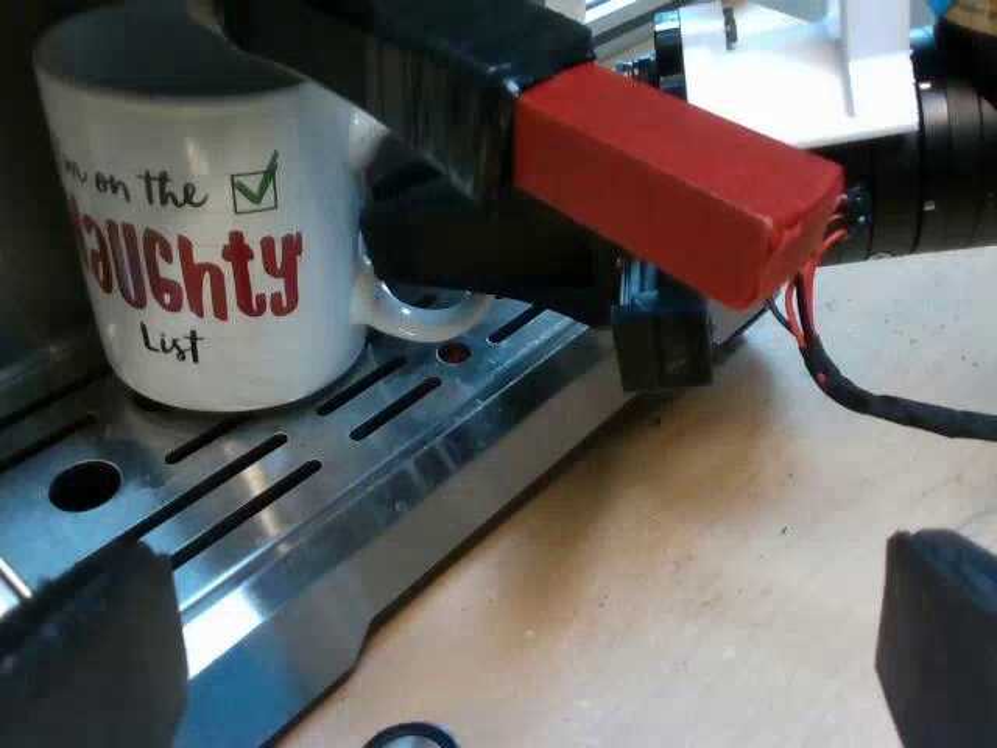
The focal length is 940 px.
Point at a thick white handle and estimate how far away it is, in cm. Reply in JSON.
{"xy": [376, 307], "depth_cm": 28.4}
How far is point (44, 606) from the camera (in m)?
0.094
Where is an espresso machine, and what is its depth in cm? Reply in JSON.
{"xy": [296, 521], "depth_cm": 25.8}
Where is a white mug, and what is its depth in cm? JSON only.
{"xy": [209, 164], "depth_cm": 22.0}
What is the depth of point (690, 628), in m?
0.303
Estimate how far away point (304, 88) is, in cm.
22.4
